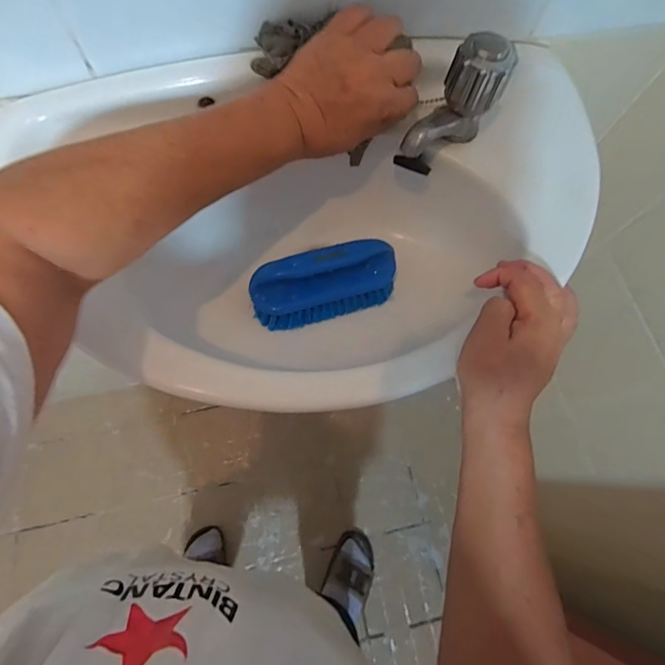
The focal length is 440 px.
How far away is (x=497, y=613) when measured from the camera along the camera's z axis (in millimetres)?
304

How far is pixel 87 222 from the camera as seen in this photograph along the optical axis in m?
0.231

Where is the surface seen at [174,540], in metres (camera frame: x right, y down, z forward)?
(-0.414, 0.529, 1.210)

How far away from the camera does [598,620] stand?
80.8cm

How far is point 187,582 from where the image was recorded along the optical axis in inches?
10.44

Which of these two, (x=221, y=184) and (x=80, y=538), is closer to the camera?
(x=221, y=184)

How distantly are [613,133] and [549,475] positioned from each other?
636mm

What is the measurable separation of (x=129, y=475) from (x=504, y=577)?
3.940 ft

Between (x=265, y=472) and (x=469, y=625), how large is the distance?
1.019 metres

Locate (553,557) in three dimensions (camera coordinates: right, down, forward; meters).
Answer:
(0.412, 0.412, 0.895)

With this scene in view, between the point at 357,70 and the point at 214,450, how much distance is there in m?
1.148

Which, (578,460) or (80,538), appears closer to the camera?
(578,460)

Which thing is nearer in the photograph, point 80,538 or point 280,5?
point 280,5

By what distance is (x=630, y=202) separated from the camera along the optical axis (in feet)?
1.915

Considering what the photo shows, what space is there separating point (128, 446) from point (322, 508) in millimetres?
574

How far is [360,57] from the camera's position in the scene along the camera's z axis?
30.5 cm

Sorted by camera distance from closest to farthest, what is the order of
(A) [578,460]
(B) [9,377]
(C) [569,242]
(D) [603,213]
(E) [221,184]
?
(B) [9,377] < (E) [221,184] < (C) [569,242] < (D) [603,213] < (A) [578,460]

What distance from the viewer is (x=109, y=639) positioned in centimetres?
21.8

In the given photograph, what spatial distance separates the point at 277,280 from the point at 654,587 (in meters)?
0.748

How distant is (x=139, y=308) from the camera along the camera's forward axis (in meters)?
0.404

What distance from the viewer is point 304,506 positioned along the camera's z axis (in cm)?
125.8

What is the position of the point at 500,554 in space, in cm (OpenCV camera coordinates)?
(10.9, 14.1, 30.9)

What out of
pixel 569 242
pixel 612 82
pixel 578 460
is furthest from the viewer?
pixel 578 460
